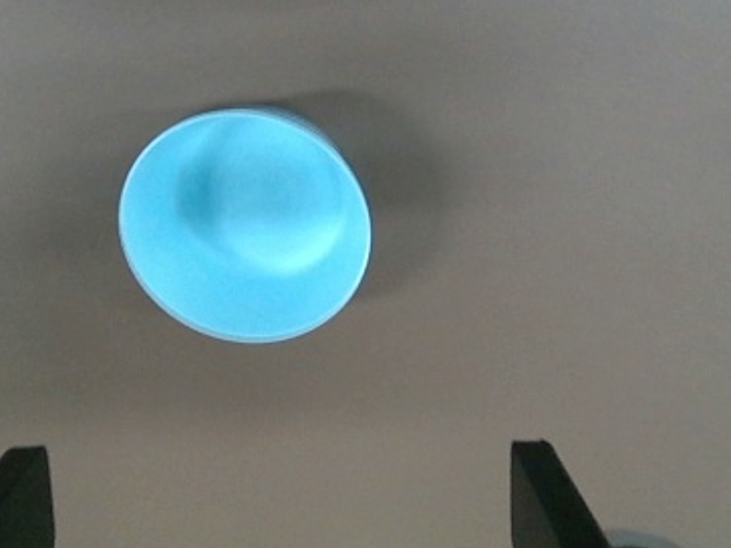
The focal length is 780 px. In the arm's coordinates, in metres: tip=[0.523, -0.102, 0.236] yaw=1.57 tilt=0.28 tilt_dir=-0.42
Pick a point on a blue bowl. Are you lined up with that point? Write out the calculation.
Blue bowl: pixel (244, 226)
Going straight down, the gripper lands at: (362, 116)
Gap right in the picture ≈ -0.062 m
Gap up in the picture ≈ -0.061 m
Picture right, in the arm's axes = (cos(yaw), sin(yaw)) = (cos(1.57), sin(1.57)) = (0.001, 1.000)
Picture up, in the arm's axes = (-sin(yaw), cos(yaw)) = (-1.000, 0.001)
Move = gap right × picture right + gap up × picture up = -0.062 × (0.001, 1.000) + (-0.061) × (-1.000, 0.001) = (0.061, -0.062) m
Goal = tip + move = (0.523, -0.102) + (0.061, -0.062) = (0.584, -0.164) m
Distance to move = √(0.061² + (-0.062)²) = 0.087 m
Lined up (within 0.02 m)? 0.087 ≥ 0.02, so no
